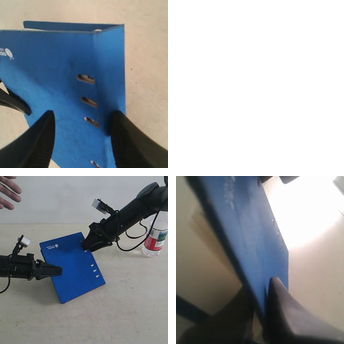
(1) Distance of the surface at (212, 335) from the lens?
Solution: 5.3 cm
(2) Distance of the surface at (313, 203) from the lens?
Solution: 57.1 cm
(3) Distance of the surface at (176, 320) from the lens?
Solution: 14.7 cm
(4) Distance of the surface at (300, 265) from the lens?
Solution: 30.7 cm
